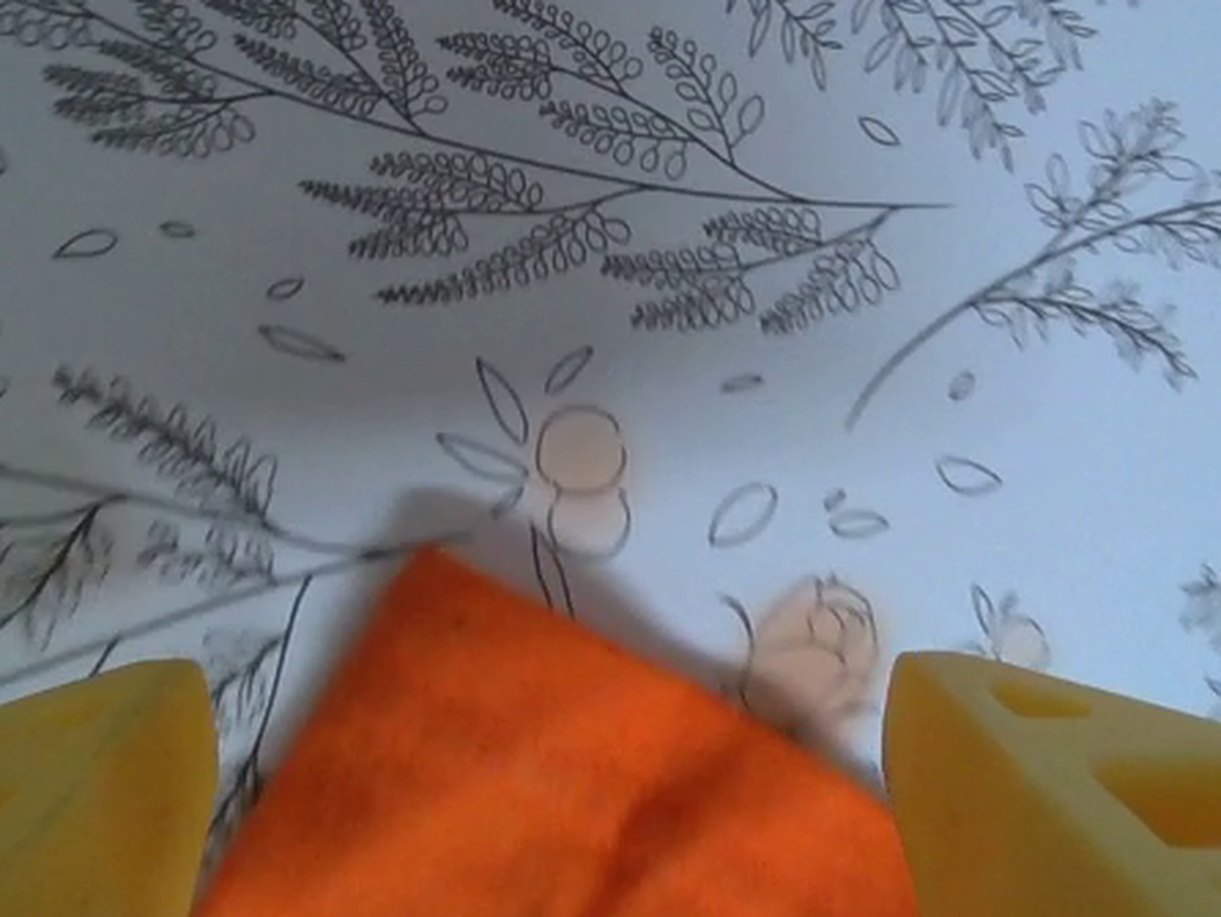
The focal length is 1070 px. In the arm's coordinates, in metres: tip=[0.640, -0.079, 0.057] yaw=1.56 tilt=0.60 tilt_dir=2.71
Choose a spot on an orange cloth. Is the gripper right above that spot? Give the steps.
Orange cloth: at (499, 797)
Where the gripper would land: (494, 652)
Error right in the picture ≈ 0.000 m
Error up in the picture ≈ -0.015 m
Picture right, in the arm's axes = (cos(yaw), sin(yaw)) = (cos(1.56), sin(1.56)) = (0.011, 1.000)
Picture up, in the arm's axes = (-sin(yaw), cos(yaw)) = (-1.000, 0.011)
Move = error right · picture right + error up · picture up = 0.000 · (0.011, 1.000) + (-0.015) · (-1.000, 0.011) = (0.015, 0.000) m
New position = tip + move = (0.640, -0.079) + (0.015, 0.000) = (0.655, -0.079) m
Length of the move = √(0.015² + 0.000²) = 0.015 m
Lined up (within 0.02 m)? 0.015 < 0.02, so yes
